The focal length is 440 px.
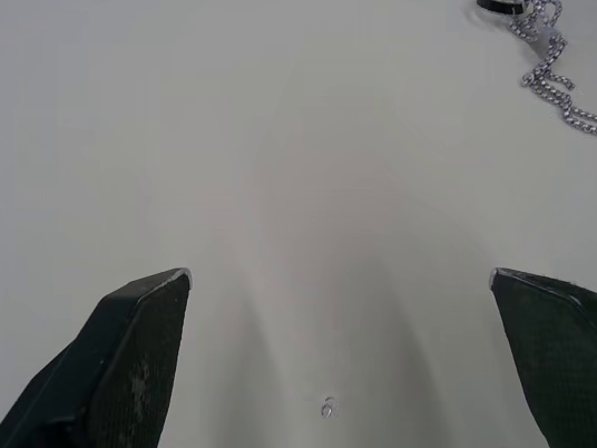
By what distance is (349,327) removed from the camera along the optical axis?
5.18 inches

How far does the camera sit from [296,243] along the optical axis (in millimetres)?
148

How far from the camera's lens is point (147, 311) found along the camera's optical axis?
0.242 feet

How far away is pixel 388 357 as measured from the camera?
0.12m

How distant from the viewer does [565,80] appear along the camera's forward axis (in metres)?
0.17

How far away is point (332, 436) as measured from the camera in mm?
117

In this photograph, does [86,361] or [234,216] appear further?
[234,216]

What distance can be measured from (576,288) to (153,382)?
0.249 ft

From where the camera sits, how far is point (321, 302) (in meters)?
0.14

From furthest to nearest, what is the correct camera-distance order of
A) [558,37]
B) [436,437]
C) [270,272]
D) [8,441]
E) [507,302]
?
[558,37] → [270,272] → [436,437] → [507,302] → [8,441]

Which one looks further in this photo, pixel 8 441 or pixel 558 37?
pixel 558 37

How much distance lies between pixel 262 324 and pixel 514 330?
0.07 meters

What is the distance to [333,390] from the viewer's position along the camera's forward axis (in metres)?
0.12

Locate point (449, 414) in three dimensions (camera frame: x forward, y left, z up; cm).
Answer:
(11.4, -4.0, -5.1)

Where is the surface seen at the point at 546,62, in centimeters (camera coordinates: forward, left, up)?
(17.7, -10.0, 6.5)

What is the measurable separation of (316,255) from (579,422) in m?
0.09

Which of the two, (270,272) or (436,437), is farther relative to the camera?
(270,272)

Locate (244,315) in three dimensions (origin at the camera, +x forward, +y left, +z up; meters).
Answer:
(0.136, 0.017, -0.029)

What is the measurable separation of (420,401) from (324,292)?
0.04 metres

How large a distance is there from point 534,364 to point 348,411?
0.06 meters

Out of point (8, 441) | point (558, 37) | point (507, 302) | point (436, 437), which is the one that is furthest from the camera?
point (558, 37)

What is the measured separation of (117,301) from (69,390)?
0.02 meters

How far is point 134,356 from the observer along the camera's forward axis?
67 millimetres
